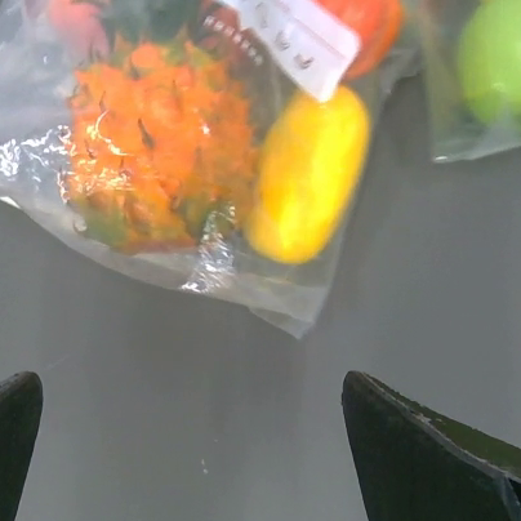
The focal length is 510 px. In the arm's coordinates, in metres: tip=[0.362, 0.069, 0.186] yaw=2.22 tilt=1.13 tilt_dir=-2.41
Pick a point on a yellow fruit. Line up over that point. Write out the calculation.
Yellow fruit: pixel (314, 154)
Going straight down, the gripper lands at: (238, 412)
Error right in the picture ~ 0.047 m
Error up in the picture ~ 0.126 m
Picture right, in the arm's axes = (cos(yaw), sin(yaw)) = (cos(2.22), sin(2.22)) = (-0.605, 0.797)
Picture up, in the arm's axes = (-sin(yaw), cos(yaw)) = (-0.797, -0.605)
Move = error right * picture right + error up * picture up = 0.047 * (-0.605, 0.797) + 0.126 * (-0.797, -0.605) = (-0.129, -0.039) m
Goal = tip + move = (0.362, 0.069) + (-0.129, -0.039) = (0.233, 0.030) m
Length of the move = sqrt((-0.129)**2 + (-0.039)**2) = 0.135 m
Lined up before moving (within 0.02 m)? 0.135 >= 0.02, so no
